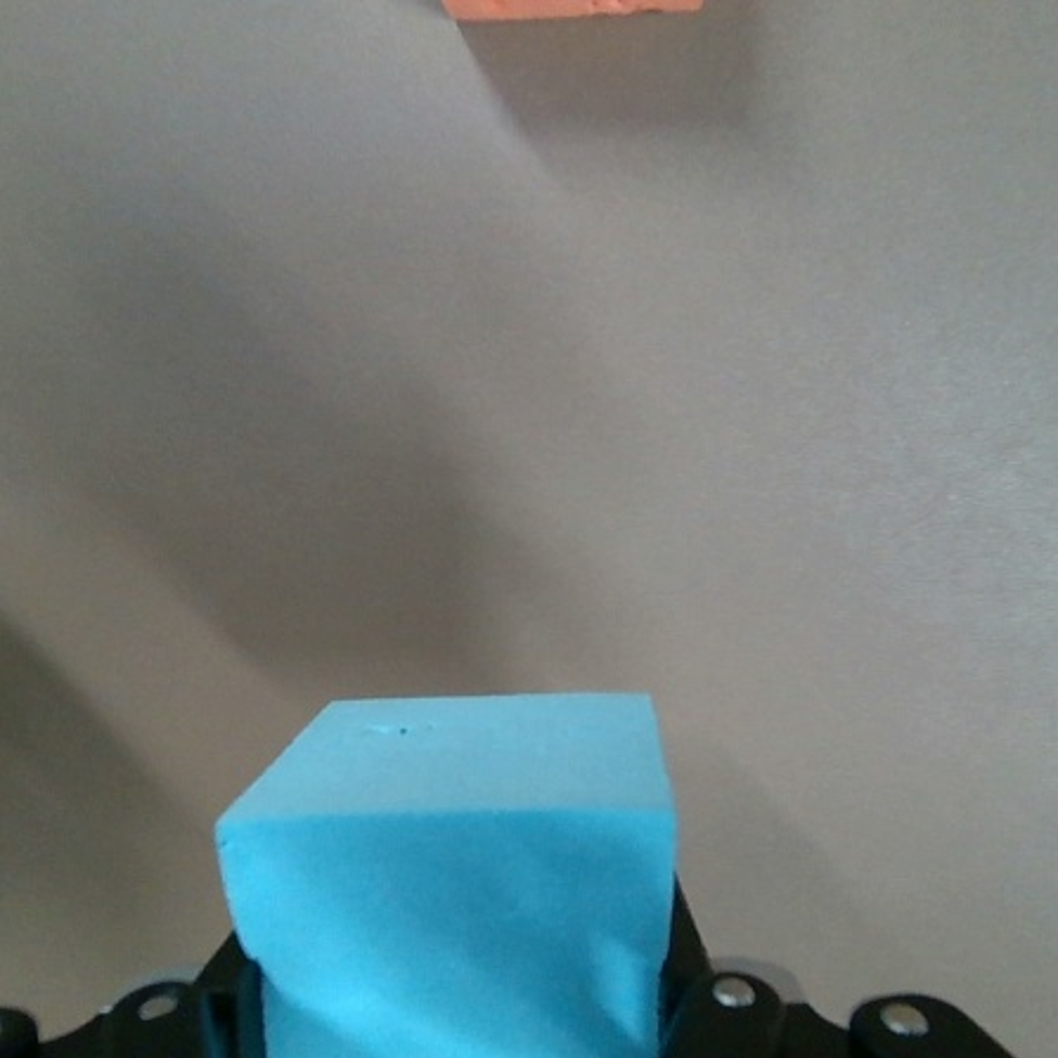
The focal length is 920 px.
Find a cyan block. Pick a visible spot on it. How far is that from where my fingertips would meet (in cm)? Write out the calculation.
Where the fingertips would meet: pixel (475, 905), depth ≈ 16.4 cm
Cyan block: pixel (448, 869), depth ≈ 11.7 cm
Ahead = object depth − fingertip depth = 11.7 − 16.4 = -4.7 cm
Right of the fingertips ≈ 0.0 cm
Down from the fingertips ≈ -2.2 cm
Straight-line distance = √(ahead² + right² + down²) = √((-4.7)² + 0.0² + (-2.2)²) = 5.2 cm
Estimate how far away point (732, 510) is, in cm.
24.8
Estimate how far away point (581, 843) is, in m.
0.116
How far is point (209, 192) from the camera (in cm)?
24.6
